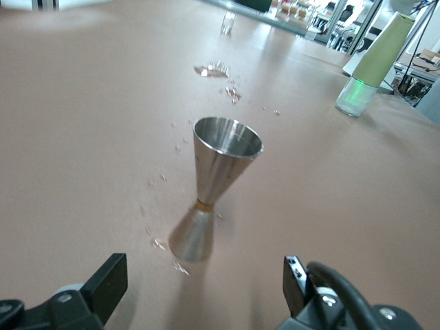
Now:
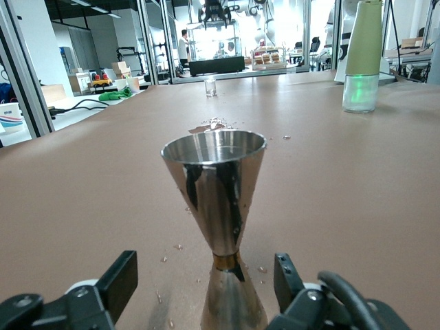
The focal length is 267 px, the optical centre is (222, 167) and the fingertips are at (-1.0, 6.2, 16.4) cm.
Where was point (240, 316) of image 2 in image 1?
[199, 243]
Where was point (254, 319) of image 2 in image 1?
[207, 247]
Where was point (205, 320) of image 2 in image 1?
[173, 237]
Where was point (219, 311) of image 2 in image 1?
[186, 234]
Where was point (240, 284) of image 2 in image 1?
[208, 224]
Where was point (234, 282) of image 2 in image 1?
[204, 222]
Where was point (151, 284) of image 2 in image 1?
[138, 198]
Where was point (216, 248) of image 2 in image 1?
[201, 197]
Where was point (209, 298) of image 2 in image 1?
[181, 224]
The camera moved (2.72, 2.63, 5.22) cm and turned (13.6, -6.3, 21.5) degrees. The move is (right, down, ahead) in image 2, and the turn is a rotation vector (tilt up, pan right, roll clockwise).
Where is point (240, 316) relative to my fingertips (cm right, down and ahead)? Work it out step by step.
Same point in image 1: (199, 243)
Lens distortion: small
Corrected for the turn = (199, 243) rotated by (-13.6, 6.3, -21.5) degrees = (272, 315)
Shift in x = 272 - 240 = 32 px
Pixels from centre = 272 - 222 = 50 px
Depth = (focal length * move right - pixels from centre * move ahead) / shift = (267 * 2.72 - 50 * 5.22) / 32 = (726.24 - 261) / 32 = 465.24 / 32 = 14.5 cm
Right of the camera = (x - centre x) * depth / focal length = (240 - 222) * 14.5 / 267 = 1.0 cm
Down from the camera = (y - centre y) * depth / focal length = (316 - 167) * 14.5 / 267 = 8.1 cm
Offset = (right, down, depth) - fingertips = (1.0, 8.1, 14.5) - (-1.0, 6.2, 16.4) = (2.0, 1.9, -1.9) cm
Between the fingers? maybe
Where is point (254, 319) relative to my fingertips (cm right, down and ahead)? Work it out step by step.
Same point in image 1: (207, 247)
Lens distortion: small
Corrected for the turn = (207, 247) rotated by (-13.6, 6.3, -21.5) degrees = (282, 316)
Shift in x = 282 - 254 = 28 px
Pixels from centre = 282 - 222 = 60 px
Depth = (focal length * move right - pixels from centre * move ahead) / shift = (267 * 2.72 - 60 * 5.22) / 28 = (726.24 - 313.2) / 28 = 413.04 / 28 = 14.8 cm
Right of the camera = (x - centre x) * depth / focal length = (254 - 222) * 14.8 / 267 = 1.8 cm
Down from the camera = (y - centre y) * depth / focal length = (319 - 167) * 14.8 / 267 = 8.4 cm
Offset = (right, down, depth) - fingertips = (1.8, 8.4, 14.8) - (-1.0, 6.2, 16.4) = (2.8, 2.2, -1.6) cm
Between the fingers? no
